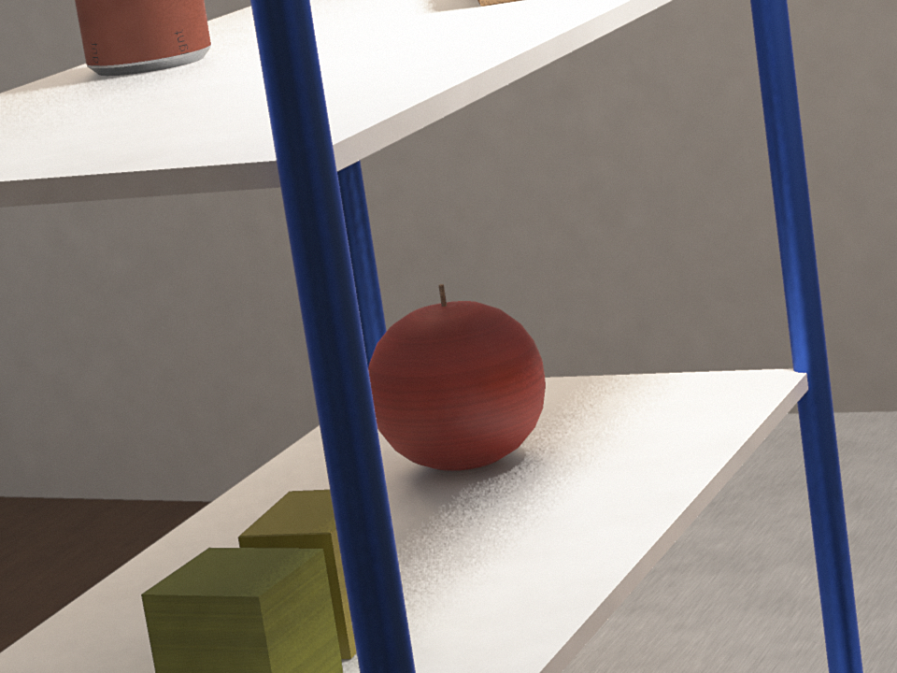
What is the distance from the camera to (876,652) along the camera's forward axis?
59.01 inches

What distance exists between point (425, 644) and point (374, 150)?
0.782ft

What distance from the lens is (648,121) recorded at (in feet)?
14.16

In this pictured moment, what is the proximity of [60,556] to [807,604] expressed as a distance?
3336mm

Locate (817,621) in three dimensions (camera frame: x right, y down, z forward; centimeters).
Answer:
(22.7, 17.5, 156.3)

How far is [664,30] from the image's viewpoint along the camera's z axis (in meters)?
4.26

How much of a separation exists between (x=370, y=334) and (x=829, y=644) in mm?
291

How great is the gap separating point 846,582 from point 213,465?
146.74 inches

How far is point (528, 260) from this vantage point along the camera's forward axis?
4502mm

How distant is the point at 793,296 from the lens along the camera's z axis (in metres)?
1.26

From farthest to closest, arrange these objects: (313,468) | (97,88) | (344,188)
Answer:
(344,188) > (313,468) > (97,88)

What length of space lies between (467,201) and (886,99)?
80.8 centimetres

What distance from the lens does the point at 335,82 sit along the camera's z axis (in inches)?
36.61

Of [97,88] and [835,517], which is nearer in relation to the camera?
[97,88]

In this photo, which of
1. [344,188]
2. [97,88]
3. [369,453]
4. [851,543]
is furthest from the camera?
[851,543]

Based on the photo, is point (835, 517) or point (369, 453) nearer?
point (369, 453)

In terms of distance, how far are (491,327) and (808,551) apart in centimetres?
58.6

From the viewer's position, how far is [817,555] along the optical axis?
1297mm

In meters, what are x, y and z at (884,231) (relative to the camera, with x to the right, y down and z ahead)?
(0.717, -0.173, 4.171)

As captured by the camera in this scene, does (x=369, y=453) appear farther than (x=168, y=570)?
No

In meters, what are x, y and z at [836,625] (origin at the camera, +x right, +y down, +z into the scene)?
(0.199, 0.148, 1.301)

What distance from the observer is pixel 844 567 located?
1.29 metres

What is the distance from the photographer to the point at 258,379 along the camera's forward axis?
485.3 cm
